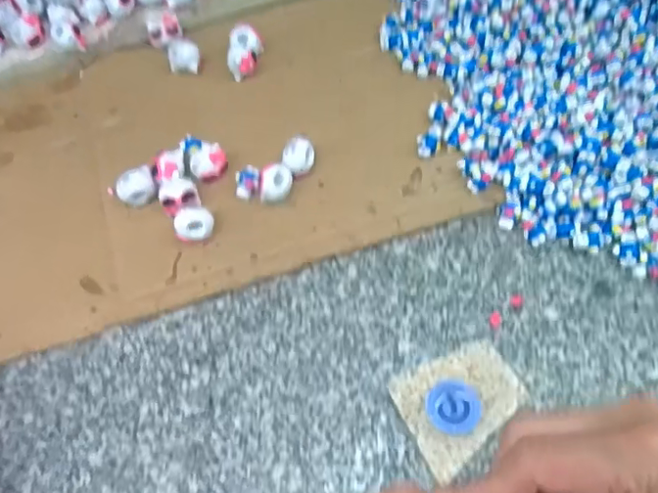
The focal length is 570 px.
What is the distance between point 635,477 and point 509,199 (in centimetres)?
23.3

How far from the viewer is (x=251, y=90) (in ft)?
1.480

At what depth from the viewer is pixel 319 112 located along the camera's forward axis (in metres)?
0.442

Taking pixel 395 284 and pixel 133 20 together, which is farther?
pixel 133 20

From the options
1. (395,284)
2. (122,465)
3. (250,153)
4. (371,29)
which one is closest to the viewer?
(122,465)

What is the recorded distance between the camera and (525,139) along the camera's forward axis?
1.307 ft

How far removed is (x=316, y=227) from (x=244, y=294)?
0.223ft

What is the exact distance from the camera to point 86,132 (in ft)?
1.433

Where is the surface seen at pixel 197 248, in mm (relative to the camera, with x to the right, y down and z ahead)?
(-89, 2, 384)

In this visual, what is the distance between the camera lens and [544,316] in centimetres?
36.6

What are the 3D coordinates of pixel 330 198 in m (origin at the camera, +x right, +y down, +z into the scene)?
(0.001, -0.034, 0.405)

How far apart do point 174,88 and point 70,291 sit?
0.180 meters

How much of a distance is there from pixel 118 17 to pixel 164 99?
3.50 inches

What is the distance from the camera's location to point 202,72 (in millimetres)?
456

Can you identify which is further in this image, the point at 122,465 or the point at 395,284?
the point at 395,284

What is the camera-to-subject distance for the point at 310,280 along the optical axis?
0.382 meters

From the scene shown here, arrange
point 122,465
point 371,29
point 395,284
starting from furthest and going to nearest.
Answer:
1. point 371,29
2. point 395,284
3. point 122,465

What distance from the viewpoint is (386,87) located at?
44.9cm

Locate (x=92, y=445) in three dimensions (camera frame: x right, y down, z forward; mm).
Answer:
(-139, 117, 336)

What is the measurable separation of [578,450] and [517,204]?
218mm

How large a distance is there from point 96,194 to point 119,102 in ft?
0.278

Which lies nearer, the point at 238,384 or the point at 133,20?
the point at 238,384

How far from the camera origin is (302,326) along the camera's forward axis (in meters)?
0.367
